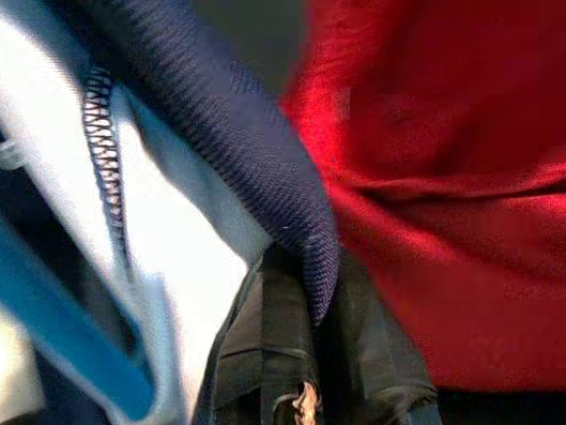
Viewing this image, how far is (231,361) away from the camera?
2.55 inches

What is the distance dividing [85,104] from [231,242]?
4.1 centimetres

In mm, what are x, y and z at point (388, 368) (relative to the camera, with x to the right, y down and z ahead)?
(15, 22, 62)

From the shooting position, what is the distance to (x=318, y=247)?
7.9 cm

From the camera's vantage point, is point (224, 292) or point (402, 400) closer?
point (402, 400)

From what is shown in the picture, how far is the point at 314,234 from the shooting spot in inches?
3.15

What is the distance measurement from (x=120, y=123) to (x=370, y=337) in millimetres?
62

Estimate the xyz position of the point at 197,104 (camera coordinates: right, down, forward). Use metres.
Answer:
(-0.015, -0.019, 0.077)

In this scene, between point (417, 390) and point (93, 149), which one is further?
point (93, 149)

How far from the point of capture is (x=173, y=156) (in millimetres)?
91

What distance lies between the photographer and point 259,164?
3.16 inches

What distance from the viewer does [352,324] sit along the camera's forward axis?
2.73 inches

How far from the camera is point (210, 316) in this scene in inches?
3.38

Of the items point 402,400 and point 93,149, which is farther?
point 93,149

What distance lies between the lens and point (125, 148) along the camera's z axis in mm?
87

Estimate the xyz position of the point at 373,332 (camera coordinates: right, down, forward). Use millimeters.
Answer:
(14, 18, 67)

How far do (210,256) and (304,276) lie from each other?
0.023 m

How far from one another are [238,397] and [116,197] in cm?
4.7

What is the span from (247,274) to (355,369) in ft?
0.106

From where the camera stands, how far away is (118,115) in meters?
0.086

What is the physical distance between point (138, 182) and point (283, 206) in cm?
3.1
